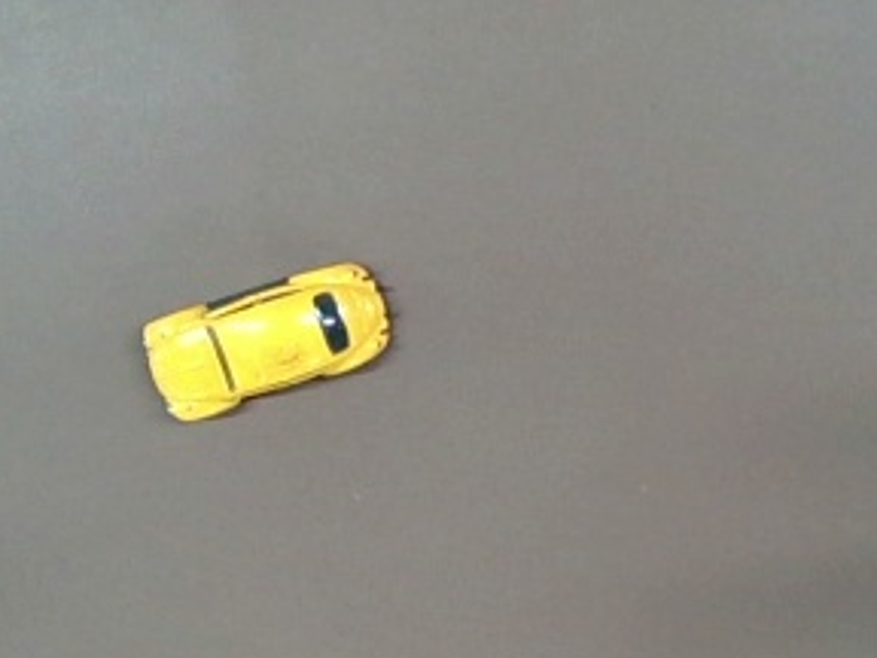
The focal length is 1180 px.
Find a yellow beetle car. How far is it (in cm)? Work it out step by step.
Position in the image: (266, 348)
Opposite edges: (154, 378), (389, 301)
Span in the image = √((389 − 154)² + (378 − 301)²) = 247 px
Real span ≈ 10.7 cm
Distance from the camera = focal length × real span / span in the image = 1180 × 10.7 / 247 = 51.1 cm
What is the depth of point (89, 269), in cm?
52.3
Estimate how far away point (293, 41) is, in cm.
50.0
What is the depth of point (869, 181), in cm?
51.2
